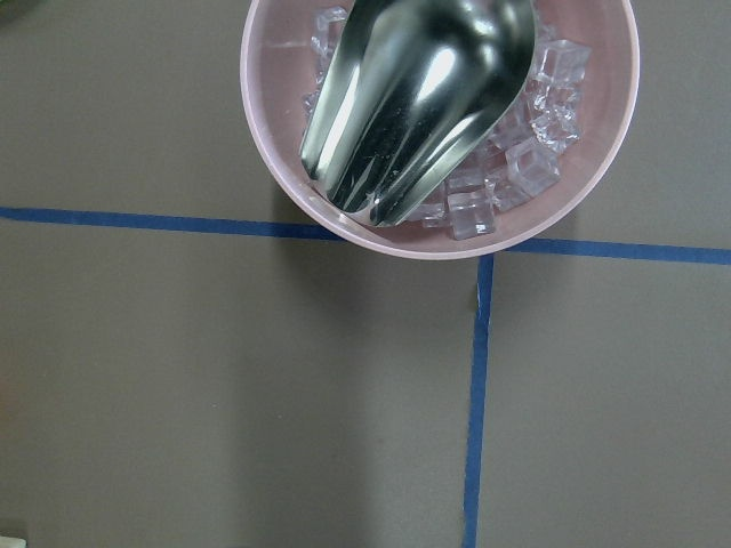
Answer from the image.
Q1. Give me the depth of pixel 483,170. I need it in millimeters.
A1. 311 millimeters

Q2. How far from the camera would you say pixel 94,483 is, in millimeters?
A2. 371 millimeters

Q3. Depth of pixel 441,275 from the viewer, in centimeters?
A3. 35.9 centimeters

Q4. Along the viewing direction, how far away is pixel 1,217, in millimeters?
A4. 380 millimeters

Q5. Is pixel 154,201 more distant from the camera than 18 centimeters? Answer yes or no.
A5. yes

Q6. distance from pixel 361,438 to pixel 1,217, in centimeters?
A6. 30.2 centimeters

